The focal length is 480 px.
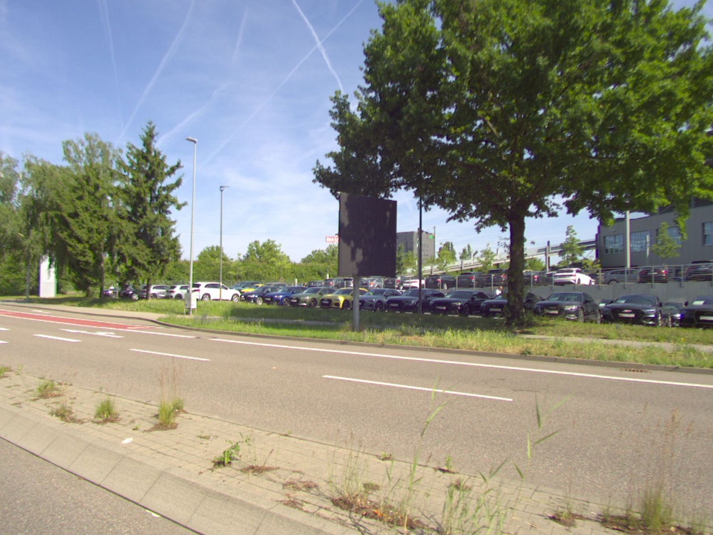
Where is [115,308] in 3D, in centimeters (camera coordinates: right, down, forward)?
(-1781, 291, 3423)

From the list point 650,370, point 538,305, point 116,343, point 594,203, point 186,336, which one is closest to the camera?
point 650,370

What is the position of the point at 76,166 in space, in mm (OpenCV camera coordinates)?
(-27070, -9499, 44602)

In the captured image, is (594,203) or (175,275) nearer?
(594,203)

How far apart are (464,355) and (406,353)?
146 cm

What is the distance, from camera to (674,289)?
31.1m

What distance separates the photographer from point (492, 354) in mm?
12196

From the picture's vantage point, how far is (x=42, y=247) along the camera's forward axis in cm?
4106

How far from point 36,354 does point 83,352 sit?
94 cm

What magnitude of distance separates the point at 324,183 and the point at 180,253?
24.1m

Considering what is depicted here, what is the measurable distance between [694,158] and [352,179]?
33.3 feet

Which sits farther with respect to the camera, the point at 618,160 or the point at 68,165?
the point at 68,165

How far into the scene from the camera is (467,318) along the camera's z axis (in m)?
21.0

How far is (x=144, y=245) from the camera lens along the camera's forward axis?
112 ft

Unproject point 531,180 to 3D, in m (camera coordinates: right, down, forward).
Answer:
(6.31, -3.08, 17.83)

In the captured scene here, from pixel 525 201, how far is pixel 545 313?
16.6 feet

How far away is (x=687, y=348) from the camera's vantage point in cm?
1185

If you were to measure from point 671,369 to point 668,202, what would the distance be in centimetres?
1083

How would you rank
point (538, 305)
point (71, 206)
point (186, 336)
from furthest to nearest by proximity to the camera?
point (71, 206)
point (538, 305)
point (186, 336)

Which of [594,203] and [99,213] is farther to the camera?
[99,213]

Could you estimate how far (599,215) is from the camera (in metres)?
17.6

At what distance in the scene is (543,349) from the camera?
1237cm

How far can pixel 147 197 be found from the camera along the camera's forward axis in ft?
111
